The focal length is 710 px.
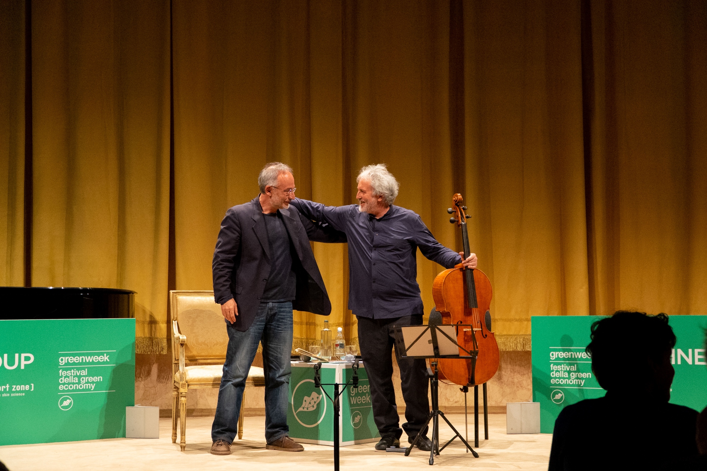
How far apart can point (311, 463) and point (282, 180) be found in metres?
1.57

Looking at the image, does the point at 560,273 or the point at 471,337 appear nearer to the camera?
the point at 471,337

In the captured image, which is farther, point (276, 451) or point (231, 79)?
point (231, 79)

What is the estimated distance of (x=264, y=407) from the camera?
18.4 ft

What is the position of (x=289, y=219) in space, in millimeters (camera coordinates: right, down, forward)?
(-381, -95, 4195)

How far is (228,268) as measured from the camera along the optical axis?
3.98 m

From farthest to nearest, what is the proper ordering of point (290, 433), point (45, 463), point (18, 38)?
point (18, 38) > point (290, 433) > point (45, 463)

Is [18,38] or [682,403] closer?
[682,403]

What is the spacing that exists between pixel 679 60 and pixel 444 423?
12.1ft

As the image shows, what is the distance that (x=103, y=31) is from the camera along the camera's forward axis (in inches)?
229

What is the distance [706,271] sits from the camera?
597 cm

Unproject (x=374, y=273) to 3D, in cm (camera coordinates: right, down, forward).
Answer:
(12, 22, 407)

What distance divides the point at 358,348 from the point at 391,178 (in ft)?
6.15

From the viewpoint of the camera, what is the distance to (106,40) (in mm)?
5824

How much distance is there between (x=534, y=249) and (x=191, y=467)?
11.6 feet

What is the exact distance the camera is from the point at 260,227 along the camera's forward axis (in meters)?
4.08

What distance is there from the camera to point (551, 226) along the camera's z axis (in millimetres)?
6000

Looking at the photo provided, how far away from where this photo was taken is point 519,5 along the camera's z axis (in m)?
6.11

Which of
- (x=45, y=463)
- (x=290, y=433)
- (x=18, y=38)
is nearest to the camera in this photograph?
(x=45, y=463)

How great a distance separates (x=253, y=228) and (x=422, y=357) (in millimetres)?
1273

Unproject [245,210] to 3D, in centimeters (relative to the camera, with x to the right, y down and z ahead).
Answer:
(-63, -14, 410)

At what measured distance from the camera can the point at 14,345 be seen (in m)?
4.26

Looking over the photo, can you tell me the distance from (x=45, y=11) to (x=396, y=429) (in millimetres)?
4387
